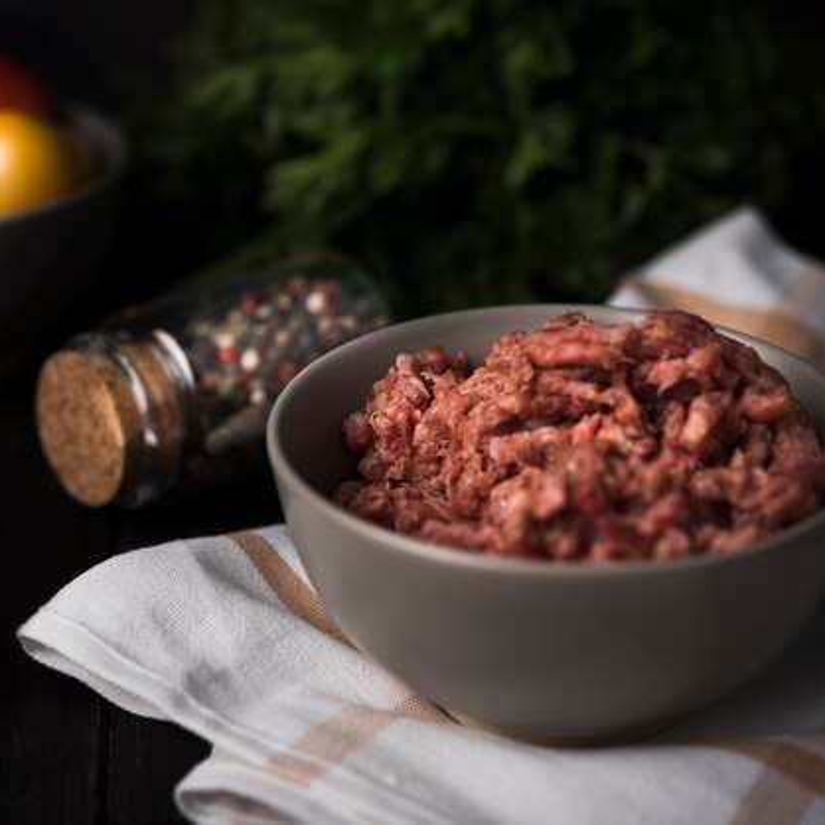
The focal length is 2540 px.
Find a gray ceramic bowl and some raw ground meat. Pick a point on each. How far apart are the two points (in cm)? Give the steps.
Gray ceramic bowl: pixel (545, 608), depth: about 53.1 cm
Raw ground meat: pixel (591, 445), depth: about 55.6 cm
Gap in the image plane: about 3.6 cm
Depth gap = 55.6 - 53.1 = 2.5 cm
Total distance = sqrt(gap in the image plane^2 + depth gap^2) = sqrt(3.6^2 + 2.5^2) = 4.4 cm
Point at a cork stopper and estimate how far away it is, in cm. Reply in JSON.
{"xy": [89, 425], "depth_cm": 69.1}
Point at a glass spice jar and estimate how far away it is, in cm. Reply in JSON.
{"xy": [190, 377], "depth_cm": 69.5}
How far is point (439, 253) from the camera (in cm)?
83.6
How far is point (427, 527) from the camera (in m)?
0.559
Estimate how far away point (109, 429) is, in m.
0.683
